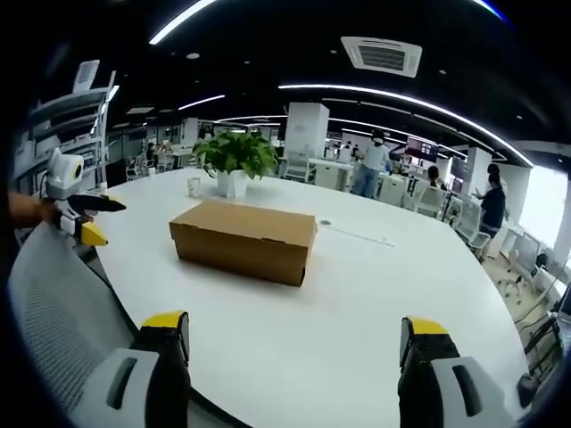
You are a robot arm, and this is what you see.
nearest to cam (the spot at pixel 424,137|the spot at pixel 280,201) = spot at pixel 280,201
more distant of the spot at pixel 181,171 / the spot at pixel 366,340 = spot at pixel 181,171
the spot at pixel 180,238 depth (meters) = 0.36
the spot at pixel 417,169 range from camera (meters) = 2.96
distance from camera to the spot at pixel 288,131 (meters) = 5.29
